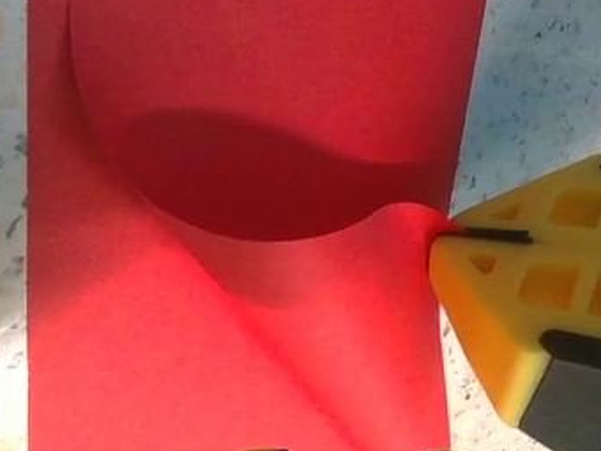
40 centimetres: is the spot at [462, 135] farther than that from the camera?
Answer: No.
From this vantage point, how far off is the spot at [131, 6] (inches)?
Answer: 4.2 inches.
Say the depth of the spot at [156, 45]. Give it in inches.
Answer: 4.4 inches.
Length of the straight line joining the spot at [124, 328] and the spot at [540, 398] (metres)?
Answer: 0.077 metres.
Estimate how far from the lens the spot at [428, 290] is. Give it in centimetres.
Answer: 15.7 centimetres.
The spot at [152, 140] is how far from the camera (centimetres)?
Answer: 11.6 centimetres.
